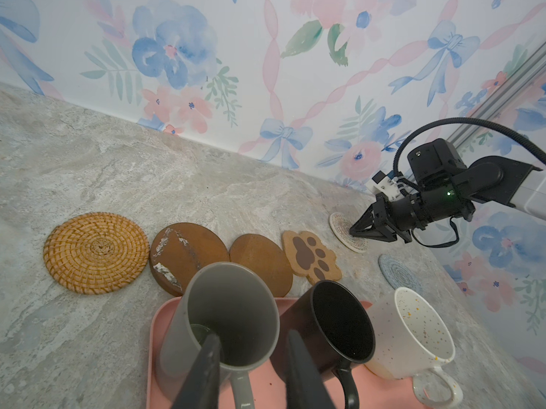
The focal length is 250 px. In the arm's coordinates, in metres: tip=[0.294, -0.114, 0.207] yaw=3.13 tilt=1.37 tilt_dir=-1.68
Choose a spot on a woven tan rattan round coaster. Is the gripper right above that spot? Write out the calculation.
Woven tan rattan round coaster: pixel (97, 250)
Going straight down, the gripper lands: below the image
Gap right in the image ≈ -0.105 m
Gap up in the image ≈ 0.156 m
Image right, in the arm's axes = (cos(yaw), sin(yaw)) = (cos(3.13), sin(3.13)) = (-1.000, 0.012)
Image up, in the arm's axes = (-sin(yaw), cos(yaw)) = (-0.012, -1.000)
Move = gap right × image right + gap up × image up = -0.105 × (-1.000, 0.012) + 0.156 × (-0.012, -1.000) = (0.103, -0.157) m
Goal = tip + move = (0.294, -0.114) + (0.103, -0.157) = (0.397, -0.271) m
Length of the move = √(0.103² + (-0.157)²) = 0.188 m
Lined up (within 0.02 m)? 0.188 ≥ 0.02, so no
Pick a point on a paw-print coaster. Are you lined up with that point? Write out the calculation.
Paw-print coaster: pixel (312, 259)
Going straight down, the gripper lands: below the image
Gap right in the image ≈ 0.217 m
Gap up in the image ≈ 0.247 m
Image right, in the arm's axes = (cos(yaw), sin(yaw)) = (cos(3.13), sin(3.13)) = (-1.000, 0.012)
Image up, in the arm's axes = (-sin(yaw), cos(yaw)) = (-0.012, -1.000)
Move = gap right × image right + gap up × image up = 0.217 × (-1.000, 0.012) + 0.247 × (-0.012, -1.000) = (-0.220, -0.244) m
Goal = tip + move = (0.294, -0.114) + (-0.220, -0.244) = (0.074, -0.358) m
Length of the move = √((-0.220)² + (-0.244)²) = 0.329 m
Lined up (within 0.02 m)? 0.329 ≥ 0.02, so no
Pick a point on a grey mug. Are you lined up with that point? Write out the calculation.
Grey mug: pixel (228, 304)
Going straight down, the gripper lands: below the image
Gap right in the image ≈ 0.040 m
Gap up in the image ≈ 0.094 m
Image right, in the arm's axes = (cos(yaw), sin(yaw)) = (cos(3.13), sin(3.13)) = (-1.000, 0.012)
Image up, in the arm's axes = (-sin(yaw), cos(yaw)) = (-0.012, -1.000)
Move = gap right × image right + gap up × image up = 0.040 × (-1.000, 0.012) + 0.094 × (-0.012, -1.000) = (-0.041, -0.094) m
Goal = tip + move = (0.294, -0.114) + (-0.041, -0.094) = (0.253, -0.208) m
Length of the move = √((-0.041)² + (-0.094)²) = 0.103 m
Lined up (within 0.02 m)? 0.103 ≥ 0.02, so no
